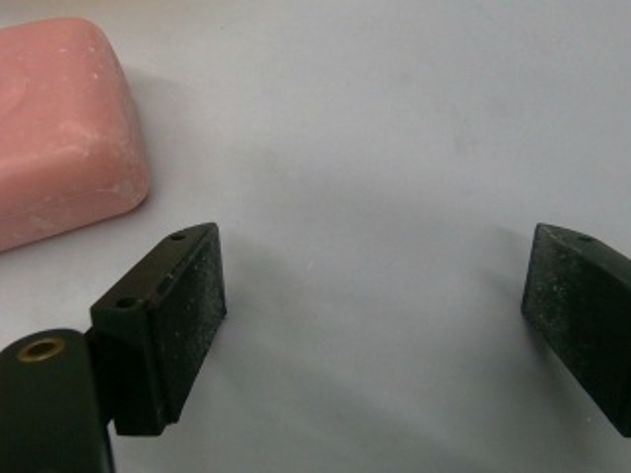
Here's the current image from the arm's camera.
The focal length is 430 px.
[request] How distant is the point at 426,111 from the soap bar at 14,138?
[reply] About 0.107 m
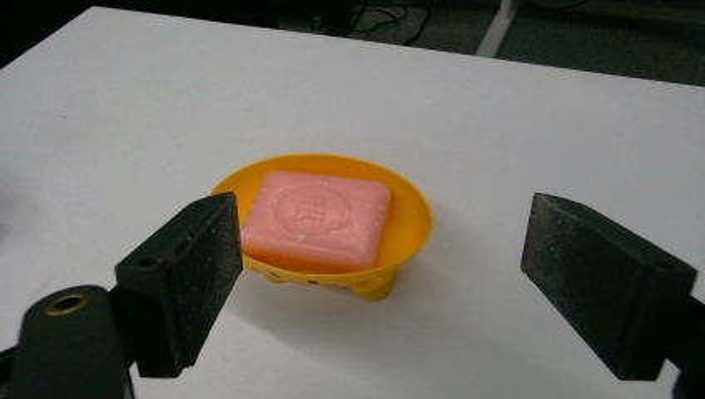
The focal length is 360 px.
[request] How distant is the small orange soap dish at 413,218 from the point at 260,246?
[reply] About 0.082 m
